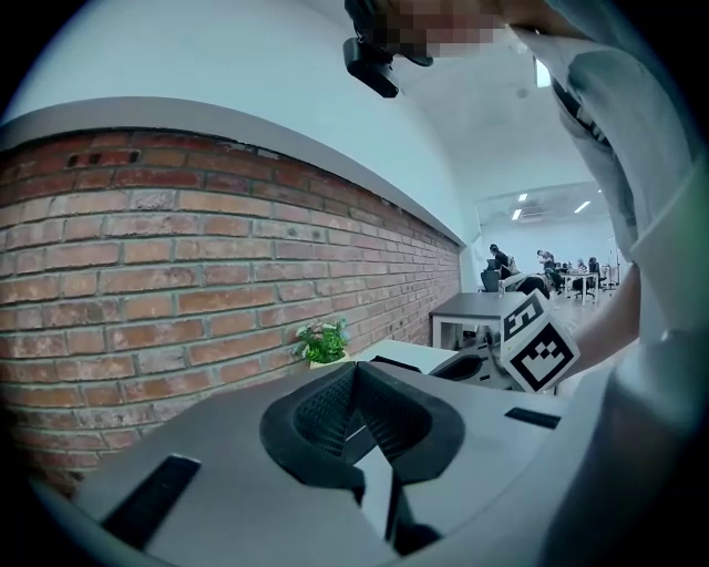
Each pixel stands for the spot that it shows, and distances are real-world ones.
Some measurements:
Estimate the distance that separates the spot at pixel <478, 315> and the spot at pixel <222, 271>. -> Roughly 133.1 cm in a straight line.
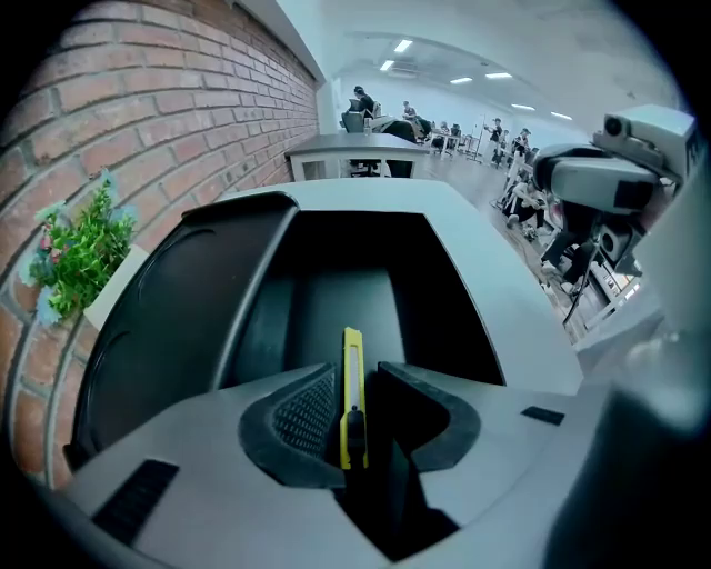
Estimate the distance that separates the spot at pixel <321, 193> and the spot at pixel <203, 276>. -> Roughly 30.9 cm in a straight line.
